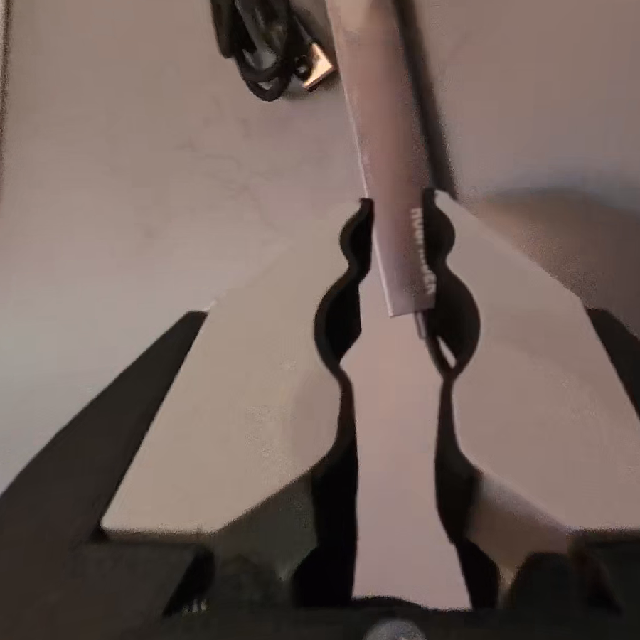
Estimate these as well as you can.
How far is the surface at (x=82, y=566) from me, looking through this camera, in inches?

About 2.6 in

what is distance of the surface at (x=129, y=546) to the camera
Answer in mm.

About 69 mm

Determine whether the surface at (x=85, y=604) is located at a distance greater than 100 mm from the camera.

Nope

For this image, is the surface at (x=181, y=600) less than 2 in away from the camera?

Nope

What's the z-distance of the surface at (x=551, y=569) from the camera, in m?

About 0.059 m

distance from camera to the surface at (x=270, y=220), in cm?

About 21.3 cm

